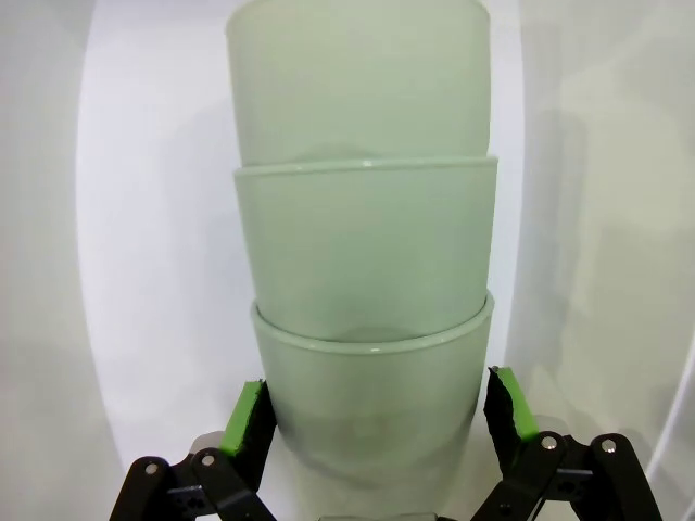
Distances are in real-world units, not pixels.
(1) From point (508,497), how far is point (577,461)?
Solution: 2.6 centimeters
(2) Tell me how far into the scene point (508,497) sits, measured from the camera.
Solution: 7.2 centimeters
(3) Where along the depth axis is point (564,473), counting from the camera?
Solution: 8.0 centimeters
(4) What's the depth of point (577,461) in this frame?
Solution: 8.1 centimeters
